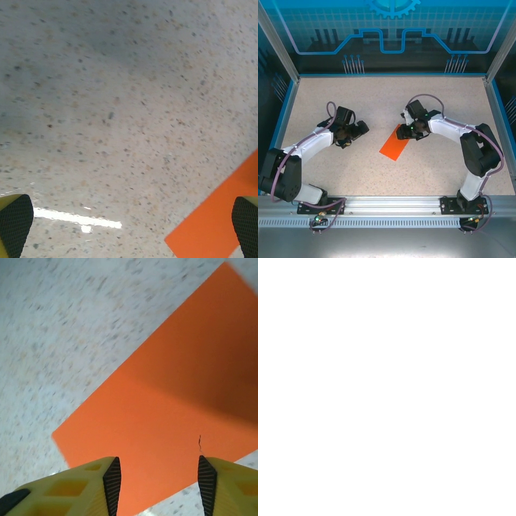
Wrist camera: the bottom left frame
Is the paper at (x=198, y=392) less than 9 cm from where the fingers end? Write 1 for yes and 0 for no.
Answer:
1
